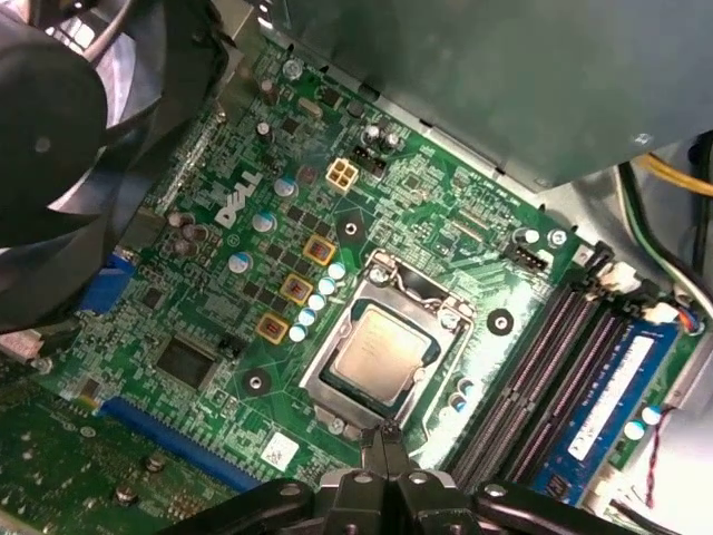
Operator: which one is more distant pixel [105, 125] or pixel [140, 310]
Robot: Pixel [140, 310].
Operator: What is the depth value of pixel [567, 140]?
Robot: 0.144 m.
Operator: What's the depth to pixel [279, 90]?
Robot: 0.184 m.
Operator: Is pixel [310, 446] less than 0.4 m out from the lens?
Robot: Yes.
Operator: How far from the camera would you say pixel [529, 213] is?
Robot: 0.189 m.
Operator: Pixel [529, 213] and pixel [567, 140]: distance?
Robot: 0.048 m.
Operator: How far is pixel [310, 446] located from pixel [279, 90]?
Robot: 0.150 m.
